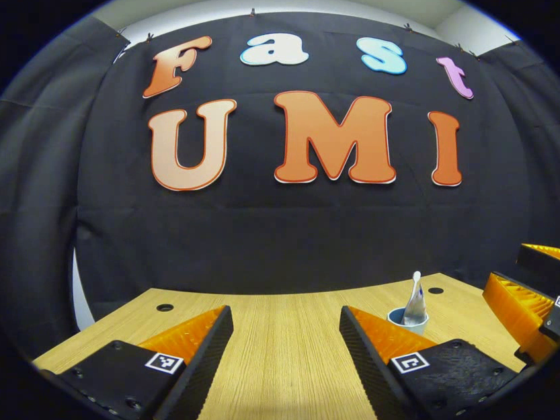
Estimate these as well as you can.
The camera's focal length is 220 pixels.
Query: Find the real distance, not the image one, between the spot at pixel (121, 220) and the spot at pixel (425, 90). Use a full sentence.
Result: The Euclidean distance from the spot at pixel (121, 220) to the spot at pixel (425, 90) measures 916mm.
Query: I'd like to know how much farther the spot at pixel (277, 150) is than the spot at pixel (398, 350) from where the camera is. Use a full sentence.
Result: From the camera, the spot at pixel (277, 150) is more distant than the spot at pixel (398, 350) by 372mm.
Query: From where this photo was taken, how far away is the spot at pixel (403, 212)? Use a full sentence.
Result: The estimated depth of the spot at pixel (403, 212) from the camera is 452mm.
